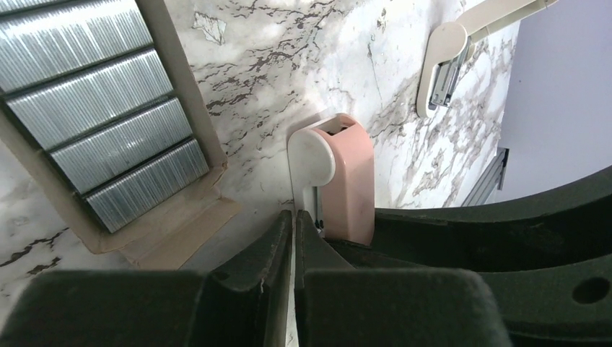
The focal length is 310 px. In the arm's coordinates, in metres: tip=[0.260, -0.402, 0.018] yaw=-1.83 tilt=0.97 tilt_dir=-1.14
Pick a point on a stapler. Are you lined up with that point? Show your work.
Stapler: at (330, 148)
Where the gripper would land if lowered straight down: (293, 216)
Error right in the image ≈ -0.001 m
Error up in the image ≈ 0.037 m
Image right, in the arm's axes = (cos(yaw), sin(yaw)) = (cos(-1.83), sin(-1.83)) = (-0.256, -0.967)
Image up, in the arm's axes = (-sin(yaw), cos(yaw)) = (0.967, -0.256)
Move = error right × image right + error up × image up = -0.001 × (-0.256, -0.967) + 0.037 × (0.967, -0.256) = (0.036, -0.009) m
New position = tip + move = (0.260, -0.402) + (0.036, -0.009) = (0.296, -0.411) m
Length of the move = √(0.036² + (-0.009)²) = 0.037 m
Lined up (within 0.02 m)? 0.037 ≥ 0.02, so no
